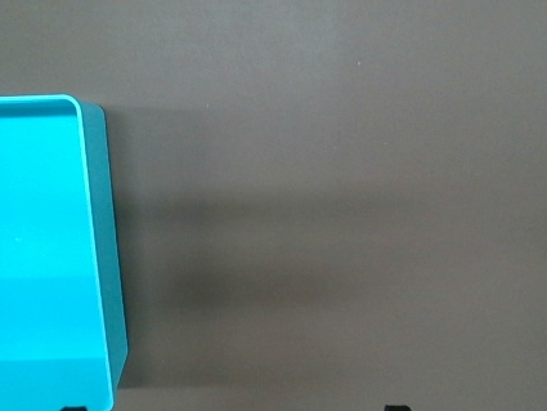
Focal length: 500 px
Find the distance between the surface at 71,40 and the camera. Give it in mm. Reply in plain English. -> The surface at 71,40 lies at roughly 516mm from the camera.
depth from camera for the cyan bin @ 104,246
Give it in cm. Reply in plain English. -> The cyan bin @ 104,246 is at a depth of 50.0cm.
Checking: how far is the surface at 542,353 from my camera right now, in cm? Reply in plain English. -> The surface at 542,353 has a depth from the camera of 61.7cm.
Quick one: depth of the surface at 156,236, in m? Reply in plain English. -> From the viewpoint of this photo, the surface at 156,236 is 0.565m away.
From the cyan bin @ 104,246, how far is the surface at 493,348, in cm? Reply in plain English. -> The estimated distance from the surface at 493,348 to the cyan bin @ 104,246 is 47.8cm.
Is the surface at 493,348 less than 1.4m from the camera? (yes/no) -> Yes
